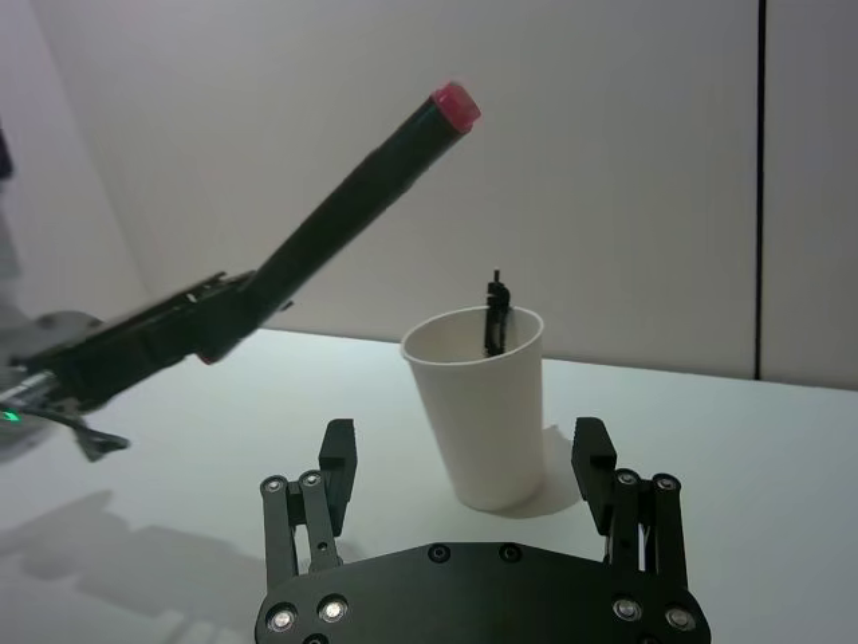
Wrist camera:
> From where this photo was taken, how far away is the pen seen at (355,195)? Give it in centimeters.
15.4 cm
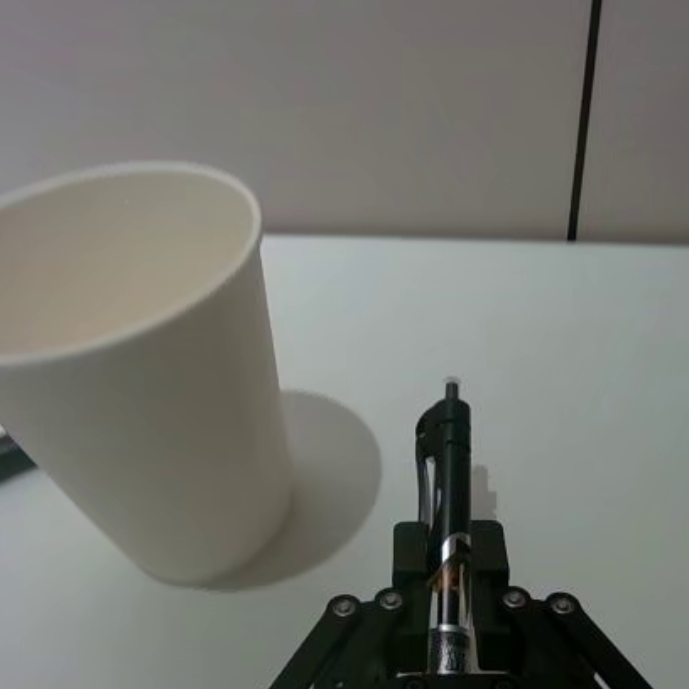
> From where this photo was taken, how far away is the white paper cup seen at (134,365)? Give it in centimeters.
14.6 cm
